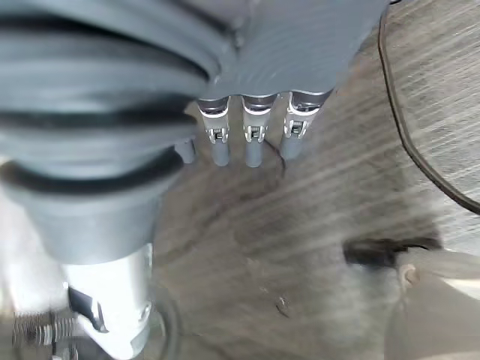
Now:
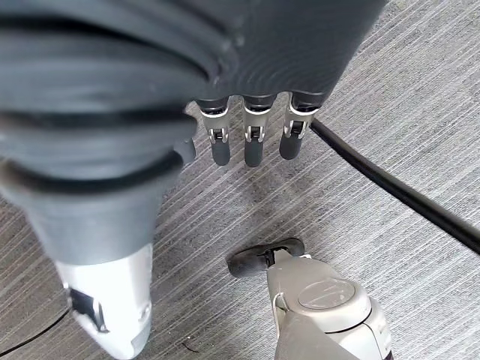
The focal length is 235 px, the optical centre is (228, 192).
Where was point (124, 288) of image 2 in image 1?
on the gripper
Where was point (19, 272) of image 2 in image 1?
hidden
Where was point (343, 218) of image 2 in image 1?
[474, 246]
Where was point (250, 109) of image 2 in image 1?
on the gripper
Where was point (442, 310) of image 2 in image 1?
out of view
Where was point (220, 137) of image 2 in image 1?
on the gripper
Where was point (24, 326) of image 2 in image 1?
hidden
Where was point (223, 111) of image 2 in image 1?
on the gripper
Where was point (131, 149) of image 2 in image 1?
on the gripper
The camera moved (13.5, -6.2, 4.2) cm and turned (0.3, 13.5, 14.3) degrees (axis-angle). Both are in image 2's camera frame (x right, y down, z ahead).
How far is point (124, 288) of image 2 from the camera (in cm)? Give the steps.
Same point in image 1: it moves with the camera, so can't triangulate
Depth ≈ 6.8 cm
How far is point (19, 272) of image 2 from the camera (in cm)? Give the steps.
Same point in image 1: hidden, so can't triangulate
Depth ≈ 65.4 cm
